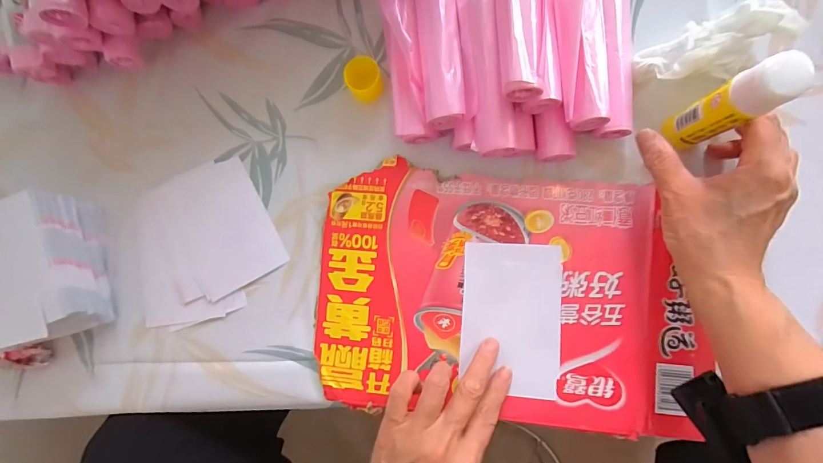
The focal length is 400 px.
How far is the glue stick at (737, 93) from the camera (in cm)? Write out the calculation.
Edge pixels: (665, 139), (812, 62)
True span ≈ 11.1 cm
Apparent span = √((812 - 665)² + (139 - 62)²) = 166 px
Distance from the camera = focal length · true span / apparent span = 400 · 11.1 / 166 = 26.7 cm
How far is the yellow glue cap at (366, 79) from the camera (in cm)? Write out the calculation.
Edge pixels: (363, 55), (363, 102)
True span ≈ 4.0 cm
Apparent span = 102 - 55 = 47 px
Distance from the camera = focal length · true span / apparent span = 400 · 4.0 / 47 = 34.0 cm
